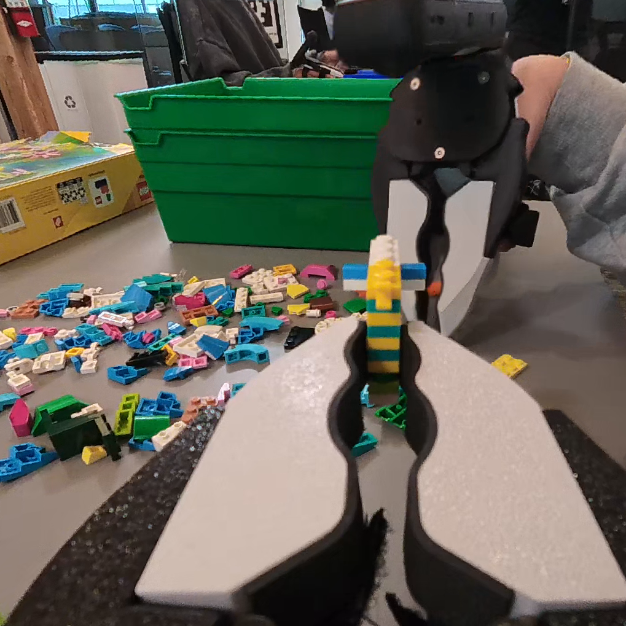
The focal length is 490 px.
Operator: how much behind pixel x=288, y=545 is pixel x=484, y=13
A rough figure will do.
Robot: Pixel x=484, y=13 is 180 mm farther back.
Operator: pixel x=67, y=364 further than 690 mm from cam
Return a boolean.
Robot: False
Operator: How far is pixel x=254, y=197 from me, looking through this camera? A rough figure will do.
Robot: The camera is 468 mm from pixel x=254, y=197.
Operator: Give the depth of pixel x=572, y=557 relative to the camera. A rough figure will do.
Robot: 61 mm from the camera.
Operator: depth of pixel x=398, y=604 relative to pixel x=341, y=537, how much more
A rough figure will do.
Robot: 95 mm behind.
